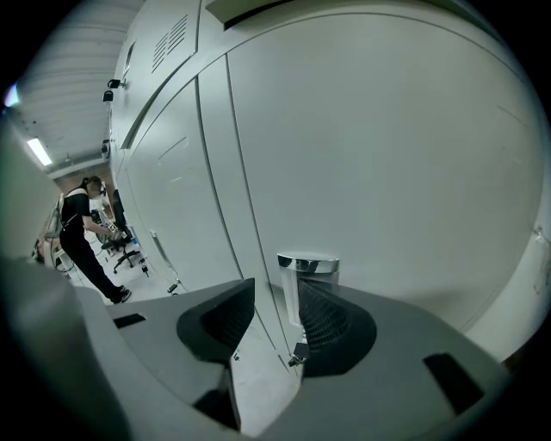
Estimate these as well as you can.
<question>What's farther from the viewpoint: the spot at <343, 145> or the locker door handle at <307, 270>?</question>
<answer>The locker door handle at <307, 270> is more distant.</answer>
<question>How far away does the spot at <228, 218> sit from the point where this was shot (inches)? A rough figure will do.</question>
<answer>4 inches, roughly.</answer>
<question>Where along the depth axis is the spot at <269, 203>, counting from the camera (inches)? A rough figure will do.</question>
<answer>That's 3 inches.</answer>
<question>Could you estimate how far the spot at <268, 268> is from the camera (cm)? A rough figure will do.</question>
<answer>11 centimetres from the camera.</answer>
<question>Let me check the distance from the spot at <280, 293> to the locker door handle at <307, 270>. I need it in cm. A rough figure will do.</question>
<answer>Looks like 4 centimetres.</answer>
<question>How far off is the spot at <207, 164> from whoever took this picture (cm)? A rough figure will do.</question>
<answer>Roughly 9 centimetres from the viewpoint.</answer>
